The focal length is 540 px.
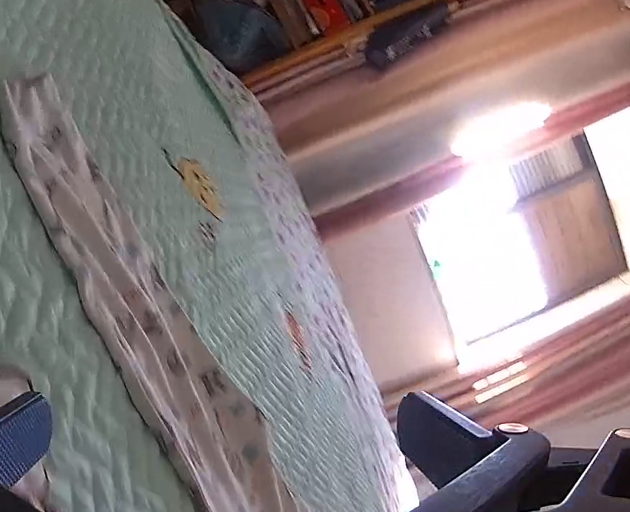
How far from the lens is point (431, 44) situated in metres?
2.28

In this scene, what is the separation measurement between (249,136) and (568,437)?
2.54 metres

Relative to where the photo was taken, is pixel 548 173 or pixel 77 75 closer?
pixel 77 75

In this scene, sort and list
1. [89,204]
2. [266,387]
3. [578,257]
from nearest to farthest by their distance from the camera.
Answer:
[89,204], [266,387], [578,257]

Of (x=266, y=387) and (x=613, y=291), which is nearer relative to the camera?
(x=266, y=387)

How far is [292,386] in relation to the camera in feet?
2.00

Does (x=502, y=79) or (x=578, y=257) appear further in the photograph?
(x=578, y=257)

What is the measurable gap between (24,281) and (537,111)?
2559mm

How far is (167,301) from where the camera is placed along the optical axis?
13.98 inches

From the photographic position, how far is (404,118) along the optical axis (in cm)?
233.5

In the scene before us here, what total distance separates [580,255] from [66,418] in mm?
3487

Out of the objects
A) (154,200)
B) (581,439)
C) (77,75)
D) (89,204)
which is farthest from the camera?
(581,439)

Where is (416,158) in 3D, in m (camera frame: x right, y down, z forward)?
(0.468, -0.438, 2.383)

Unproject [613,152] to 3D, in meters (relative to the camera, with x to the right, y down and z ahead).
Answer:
(1.874, -0.634, 2.922)

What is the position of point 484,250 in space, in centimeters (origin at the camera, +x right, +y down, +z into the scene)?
(101.1, -3.4, 308.7)

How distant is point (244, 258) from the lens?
0.62m

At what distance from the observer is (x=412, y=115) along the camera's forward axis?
2.33 meters

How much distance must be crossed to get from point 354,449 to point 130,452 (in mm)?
688

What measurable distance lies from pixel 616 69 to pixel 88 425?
2.86 meters

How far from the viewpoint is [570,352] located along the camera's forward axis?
2.51 meters

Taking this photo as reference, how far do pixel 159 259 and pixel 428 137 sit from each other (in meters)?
2.16

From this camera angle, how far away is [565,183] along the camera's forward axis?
10.465 feet

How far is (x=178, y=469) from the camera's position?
0.27 meters
